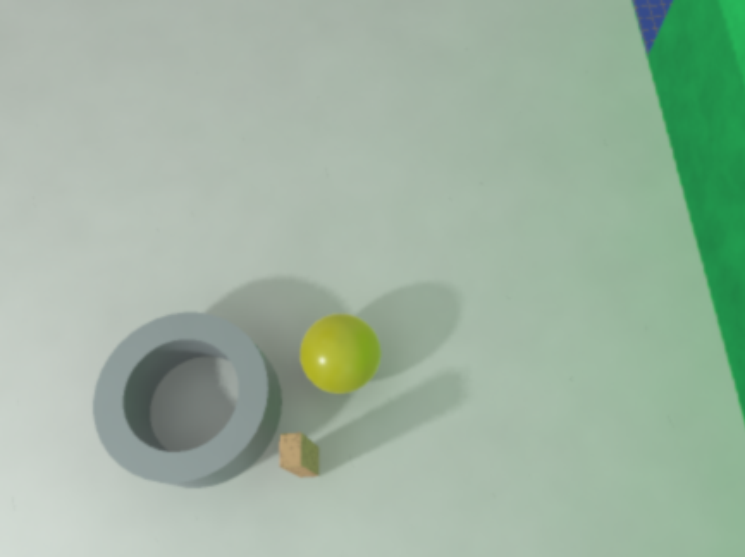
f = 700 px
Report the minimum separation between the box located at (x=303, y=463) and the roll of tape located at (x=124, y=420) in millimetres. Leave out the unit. 22
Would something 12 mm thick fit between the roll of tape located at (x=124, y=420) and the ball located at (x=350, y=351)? Yes.
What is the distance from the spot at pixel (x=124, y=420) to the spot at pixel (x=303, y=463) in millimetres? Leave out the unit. 127
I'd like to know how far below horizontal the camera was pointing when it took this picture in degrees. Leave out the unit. 69
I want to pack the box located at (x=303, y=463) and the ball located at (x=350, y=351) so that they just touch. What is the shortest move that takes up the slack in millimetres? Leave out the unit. 36
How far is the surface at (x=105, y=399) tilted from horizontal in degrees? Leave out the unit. 0
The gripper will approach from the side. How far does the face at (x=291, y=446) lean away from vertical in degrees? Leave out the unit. 87
